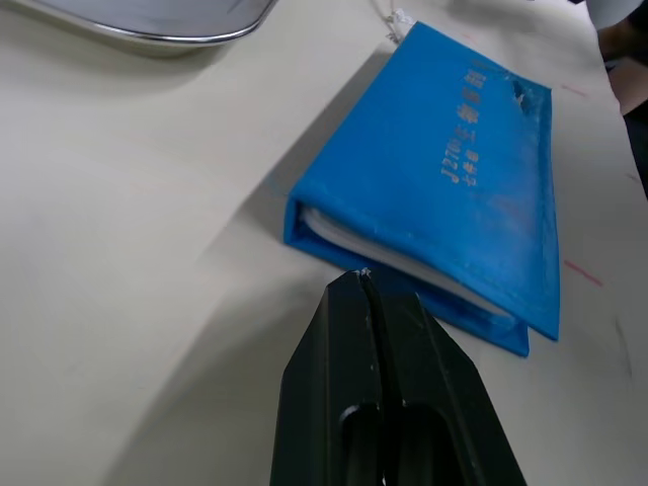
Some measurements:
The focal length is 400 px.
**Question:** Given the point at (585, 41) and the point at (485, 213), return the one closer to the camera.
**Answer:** the point at (485, 213)

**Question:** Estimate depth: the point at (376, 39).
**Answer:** 23.7 cm

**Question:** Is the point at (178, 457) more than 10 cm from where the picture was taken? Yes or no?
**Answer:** no

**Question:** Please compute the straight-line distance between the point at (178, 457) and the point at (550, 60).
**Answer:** 37.6 cm

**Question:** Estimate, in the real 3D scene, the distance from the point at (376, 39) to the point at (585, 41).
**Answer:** 29.5 cm

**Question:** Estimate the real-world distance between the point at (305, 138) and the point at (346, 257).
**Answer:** 6.3 cm

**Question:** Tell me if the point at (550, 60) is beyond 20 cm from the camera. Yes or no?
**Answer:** yes

